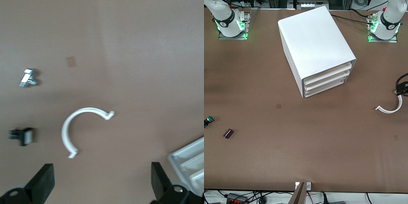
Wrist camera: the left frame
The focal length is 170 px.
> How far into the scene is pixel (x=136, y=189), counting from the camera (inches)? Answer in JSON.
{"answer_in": 22.2}
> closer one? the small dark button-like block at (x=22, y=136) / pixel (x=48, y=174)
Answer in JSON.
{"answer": "pixel (x=48, y=174)"}
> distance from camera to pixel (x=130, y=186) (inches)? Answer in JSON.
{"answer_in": 22.1}
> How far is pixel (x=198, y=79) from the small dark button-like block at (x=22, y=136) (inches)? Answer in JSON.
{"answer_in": 22.0}
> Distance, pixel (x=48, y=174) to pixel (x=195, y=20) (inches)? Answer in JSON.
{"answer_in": 21.0}
